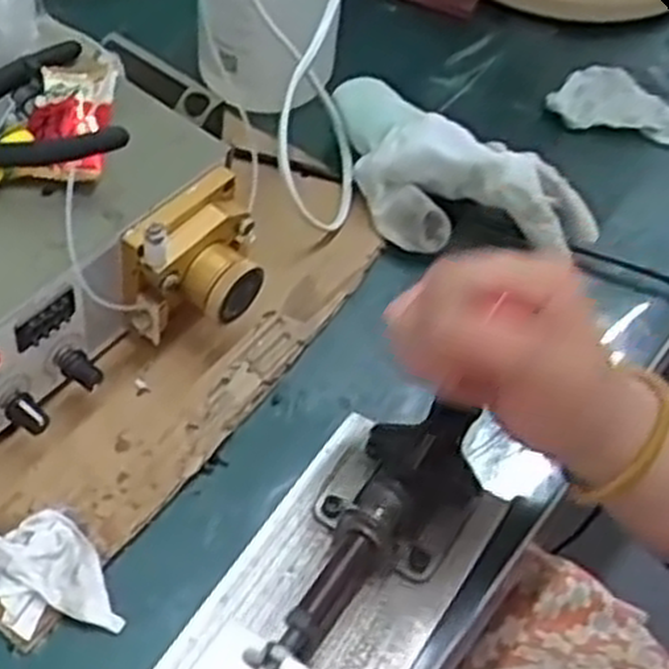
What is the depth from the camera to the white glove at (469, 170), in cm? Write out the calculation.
Opposite edges: (336, 103), (598, 230)
True size parallel to the image plane ≈ 15.2 cm
Size in pixels = √((598 - 336)² + (230 - 103)²) = 291 px
Focal length ≈ 960 px
Depth = focal length × true size / size in pixels = 960 × 15.2 / 291 = 50.1 cm
